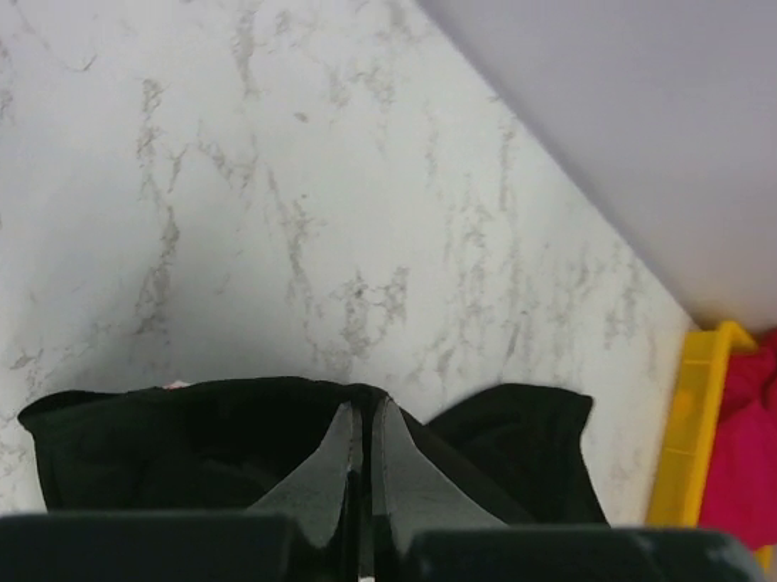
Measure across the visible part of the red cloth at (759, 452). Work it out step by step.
Real size ≈ 26.9 cm
Edges: (759, 349), (759, 547)
Apparent size = 547 - 349 = 198 px
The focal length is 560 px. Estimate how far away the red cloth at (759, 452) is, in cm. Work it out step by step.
Distance from the camera = focal length × real size / apparent size = 560 × 26.9 / 198 = 76.1 cm
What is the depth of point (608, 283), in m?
0.667
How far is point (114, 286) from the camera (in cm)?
35.7
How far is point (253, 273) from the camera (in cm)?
41.1
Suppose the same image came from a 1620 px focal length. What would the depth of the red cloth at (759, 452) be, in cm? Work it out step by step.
Distance from the camera = focal length × real size / apparent size = 1620 × 26.9 / 198 = 220.1 cm
